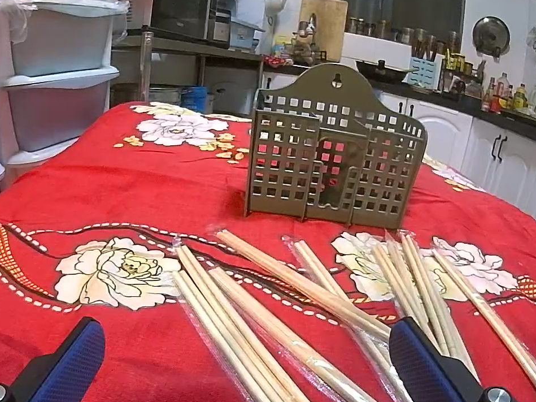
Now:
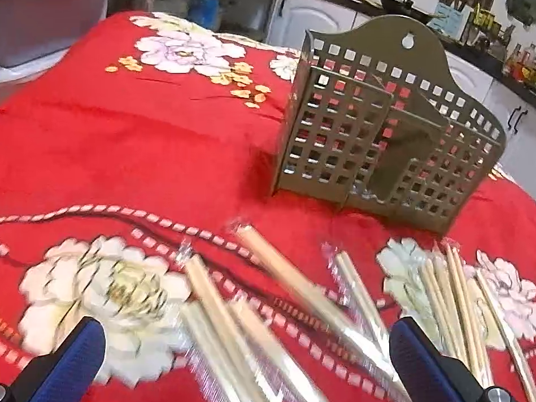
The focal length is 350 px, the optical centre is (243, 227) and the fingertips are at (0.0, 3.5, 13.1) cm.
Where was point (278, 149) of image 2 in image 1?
[249, 183]
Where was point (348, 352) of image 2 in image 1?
[305, 297]
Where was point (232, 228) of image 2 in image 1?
[213, 232]
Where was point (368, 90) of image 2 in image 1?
[302, 119]
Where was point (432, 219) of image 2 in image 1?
[384, 217]
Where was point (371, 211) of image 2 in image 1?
[330, 218]
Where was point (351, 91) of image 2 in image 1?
[289, 123]
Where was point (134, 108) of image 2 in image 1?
[136, 166]
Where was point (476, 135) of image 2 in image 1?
[399, 136]
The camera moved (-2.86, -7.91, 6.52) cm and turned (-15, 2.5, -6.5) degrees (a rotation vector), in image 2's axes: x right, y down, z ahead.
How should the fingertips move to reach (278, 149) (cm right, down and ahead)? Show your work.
Same point in image 1: (249, 183)
Lens distortion: small
With the camera's turn undone = (249, 183) rotated by (15, -2.5, 6.5) degrees = (244, 85)
Parallax in y = 85 - 149 = -64 px
Pixels from centre = 85 - 227 = -142 px
Depth = (focal length · move down - pixels from centre · move ahead) / parallax = (350 · (-7.91) - (-142) · 6.52) / (-64) = (-2768.5 - (-925.84)) / (-64) = -1842.66 / (-64) = 28.8 cm
Right of the camera ≈ 2.9 cm
Down from the camera ≈ -6.6 cm
From the fingertips = (right, down, depth) - fingertips = (2.9, -6.6, 28.8) - (0.0, 3.5, 13.1) = (2.9, -10.1, 15.7) cm
Between the fingers? no
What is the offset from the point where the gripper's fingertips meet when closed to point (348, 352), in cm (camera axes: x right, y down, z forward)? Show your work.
Same point in image 1: (305, 297)
Lens distortion: large, but it mostly cancels out here
With the camera's turn undone = (305, 297) rotated by (15, -2.5, 6.5) degrees = (285, 210)
Parallax in y = 210 - 352 = -142 px
Pixels from centre = 210 - 227 = -17 px
Depth = (focal length · move down - pixels from centre · move ahead) / parallax = (350 · (-7.91) - (-17) · 6.52) / (-142) = (-2768.5 - (-110.84)) / (-142) = -2657.66 / (-142) = 18.7 cm
Right of the camera ≈ 6.1 cm
Down from the camera ≈ 7.2 cm
From the fingertips = (right, down, depth) - fingertips = (6.1, 7.2, 18.7) - (0.0, 3.5, 13.1) = (6.1, 3.7, 5.6) cm
Between the fingers? no
